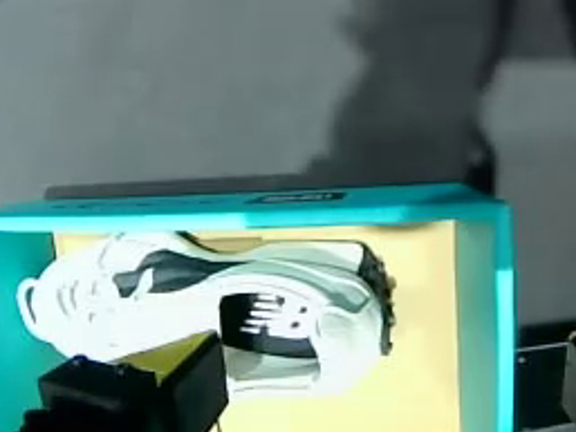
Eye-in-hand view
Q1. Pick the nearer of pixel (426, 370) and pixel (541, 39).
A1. pixel (541, 39)

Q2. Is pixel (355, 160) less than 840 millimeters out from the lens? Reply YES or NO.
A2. YES

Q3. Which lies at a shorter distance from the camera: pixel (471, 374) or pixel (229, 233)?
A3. pixel (471, 374)

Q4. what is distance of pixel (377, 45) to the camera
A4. 333 millimeters

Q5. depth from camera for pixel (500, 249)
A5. 204 millimeters

